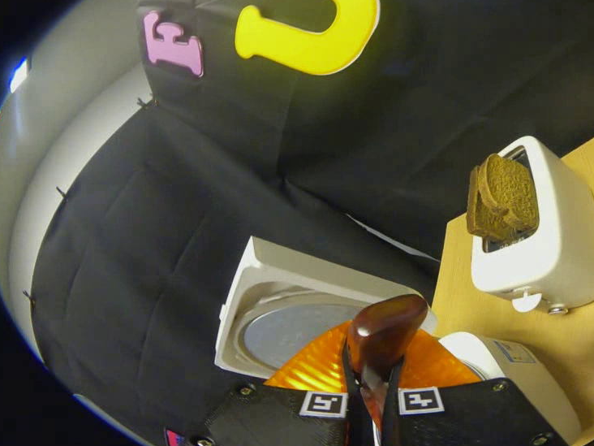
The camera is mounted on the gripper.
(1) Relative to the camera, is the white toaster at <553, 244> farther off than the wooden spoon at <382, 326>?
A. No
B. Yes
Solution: B.
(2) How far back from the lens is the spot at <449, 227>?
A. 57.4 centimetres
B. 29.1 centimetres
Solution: A.
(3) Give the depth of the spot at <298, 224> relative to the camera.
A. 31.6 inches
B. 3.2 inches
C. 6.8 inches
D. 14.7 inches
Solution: A.
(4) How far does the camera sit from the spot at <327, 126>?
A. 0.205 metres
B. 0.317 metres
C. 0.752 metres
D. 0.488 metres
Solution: D.
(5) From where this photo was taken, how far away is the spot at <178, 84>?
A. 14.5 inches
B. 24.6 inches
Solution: B.
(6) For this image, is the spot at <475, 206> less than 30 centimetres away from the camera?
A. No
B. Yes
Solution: B.
